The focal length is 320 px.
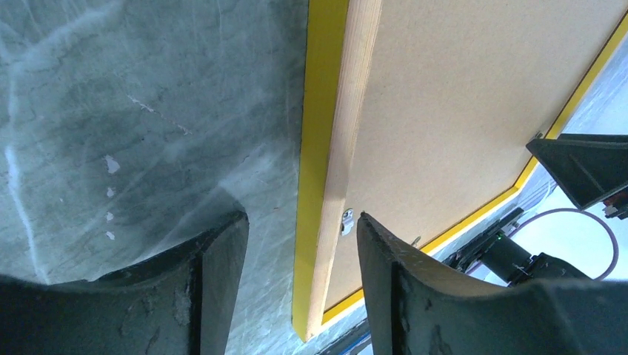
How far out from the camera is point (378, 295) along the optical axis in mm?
97

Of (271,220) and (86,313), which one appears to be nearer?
(86,313)

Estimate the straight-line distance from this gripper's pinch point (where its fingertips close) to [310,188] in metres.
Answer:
0.02

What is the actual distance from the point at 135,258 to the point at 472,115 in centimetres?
21.4

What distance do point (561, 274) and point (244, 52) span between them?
56.4 cm

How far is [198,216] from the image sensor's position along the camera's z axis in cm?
13.5

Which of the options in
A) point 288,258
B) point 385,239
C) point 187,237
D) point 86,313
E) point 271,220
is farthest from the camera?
point 288,258

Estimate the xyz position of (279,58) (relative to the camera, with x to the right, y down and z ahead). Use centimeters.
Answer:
(-1.2, -4.3, 11.3)

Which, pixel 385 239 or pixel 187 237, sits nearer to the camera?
pixel 385 239

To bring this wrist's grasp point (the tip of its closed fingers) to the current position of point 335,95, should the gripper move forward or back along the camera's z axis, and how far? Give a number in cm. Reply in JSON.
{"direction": "back", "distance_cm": 3.3}

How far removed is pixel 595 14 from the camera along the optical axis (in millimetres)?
243

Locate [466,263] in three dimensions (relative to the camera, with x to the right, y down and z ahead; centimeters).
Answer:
(25.9, 14.3, 53.8)

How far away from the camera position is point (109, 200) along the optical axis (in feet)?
0.35

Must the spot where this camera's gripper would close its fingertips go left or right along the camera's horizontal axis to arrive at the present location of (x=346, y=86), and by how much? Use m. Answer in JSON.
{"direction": "right", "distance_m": 0.018}

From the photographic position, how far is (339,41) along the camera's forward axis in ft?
0.35

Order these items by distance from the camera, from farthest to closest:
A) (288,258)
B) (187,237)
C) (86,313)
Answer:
1. (288,258)
2. (187,237)
3. (86,313)

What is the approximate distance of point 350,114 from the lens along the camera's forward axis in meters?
0.12

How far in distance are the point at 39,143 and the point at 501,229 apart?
2.073ft

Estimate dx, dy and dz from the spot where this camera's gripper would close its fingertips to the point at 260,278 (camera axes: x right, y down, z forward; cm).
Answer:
(-2.6, 4.3, 4.5)

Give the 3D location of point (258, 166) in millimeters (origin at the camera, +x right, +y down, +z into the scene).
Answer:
(-24, -6, 138)

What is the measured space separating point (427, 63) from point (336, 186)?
2.91 inches

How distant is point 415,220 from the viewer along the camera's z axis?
267 mm

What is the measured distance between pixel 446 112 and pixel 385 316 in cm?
14.4

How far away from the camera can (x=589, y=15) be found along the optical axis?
9.38 inches

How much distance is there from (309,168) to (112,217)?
0.08 meters

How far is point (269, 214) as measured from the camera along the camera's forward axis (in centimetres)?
16.3
